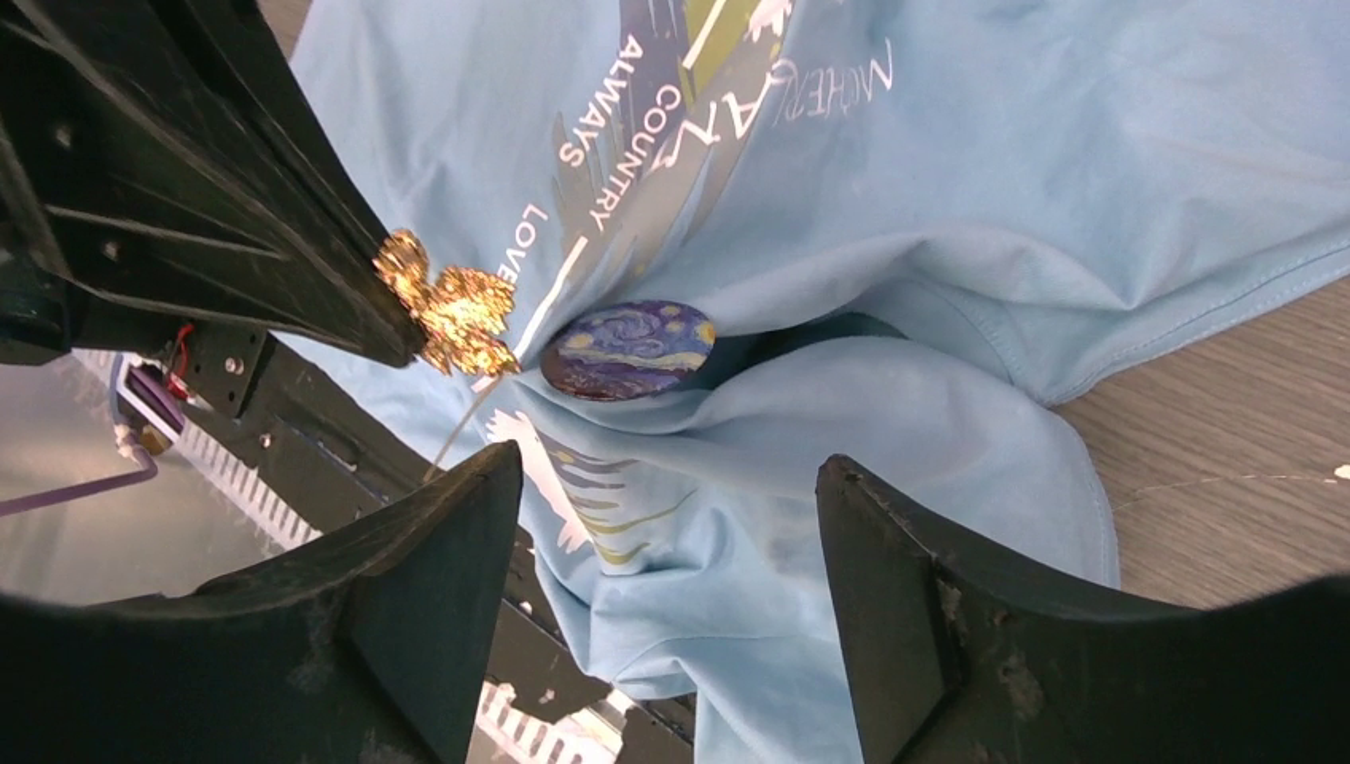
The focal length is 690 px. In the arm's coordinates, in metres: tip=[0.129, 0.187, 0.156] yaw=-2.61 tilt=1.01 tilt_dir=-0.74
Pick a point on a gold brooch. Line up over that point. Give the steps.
Gold brooch: pixel (462, 303)
Spot straight below the gripper: (763, 452)
Gap right in the image ≈ -0.049 m
Gap up in the image ≈ 0.037 m
Image right, in the arm's axes = (cos(yaw), sin(yaw)) = (cos(-2.61), sin(-2.61)) = (-0.862, -0.507)
Image up, in the arm's axes = (-sin(yaw), cos(yaw)) = (0.507, -0.862)
Move = gap right × image right + gap up × image up = -0.049 × (-0.862, -0.507) + 0.037 × (0.507, -0.862) = (0.061, -0.007) m
New position = tip + move = (0.129, 0.187) + (0.061, -0.007) = (0.190, 0.180) m
Length of the move = √(0.061² + (-0.007)²) = 0.061 m
Already lined up (within 0.02 m)? 0.061 ≥ 0.02, so no
